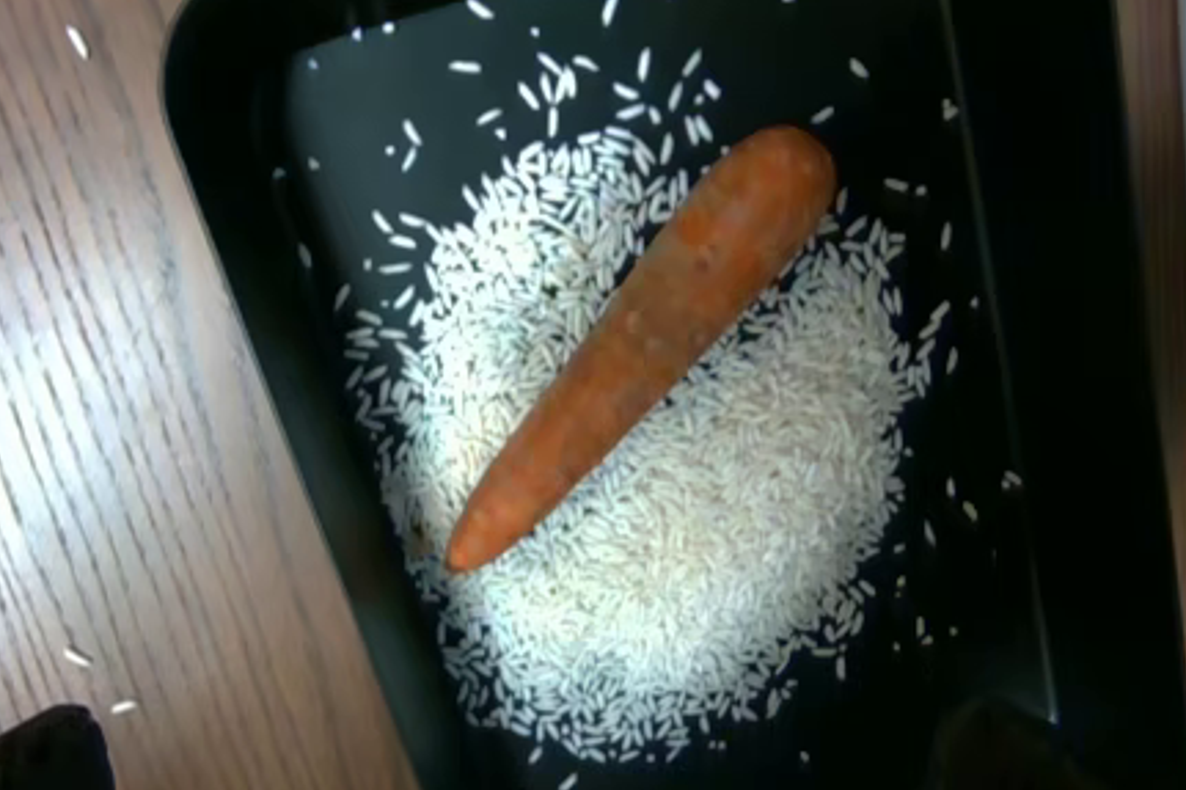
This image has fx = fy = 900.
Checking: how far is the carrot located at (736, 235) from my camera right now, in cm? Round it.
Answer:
19 cm.
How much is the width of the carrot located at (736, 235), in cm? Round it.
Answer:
2 cm.
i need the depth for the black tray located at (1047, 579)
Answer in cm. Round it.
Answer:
25 cm.
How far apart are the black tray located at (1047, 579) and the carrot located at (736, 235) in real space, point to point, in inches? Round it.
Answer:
6 in.
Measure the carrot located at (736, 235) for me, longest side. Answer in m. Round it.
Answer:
0.13 m.
